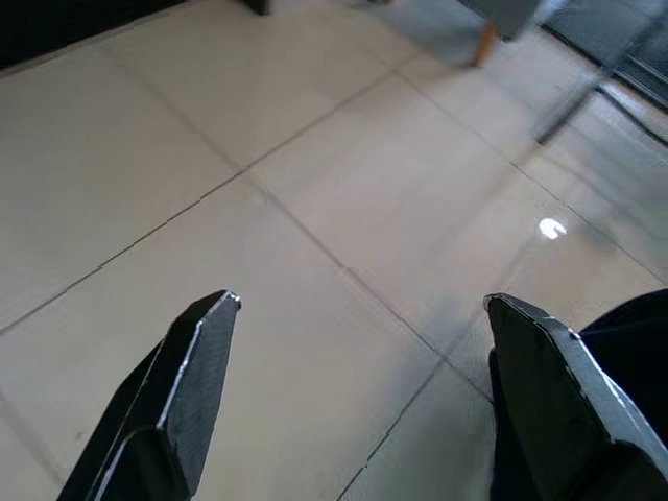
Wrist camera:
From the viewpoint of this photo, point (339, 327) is 0.83 meters away.
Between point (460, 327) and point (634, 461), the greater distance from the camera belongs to point (460, 327).
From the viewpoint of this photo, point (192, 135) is 0.95 meters away.
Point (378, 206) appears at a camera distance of 0.97 meters.
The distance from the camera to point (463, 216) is 1.00 meters.
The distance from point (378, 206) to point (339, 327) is 0.30 meters.
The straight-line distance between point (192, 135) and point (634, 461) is 1.01 meters.
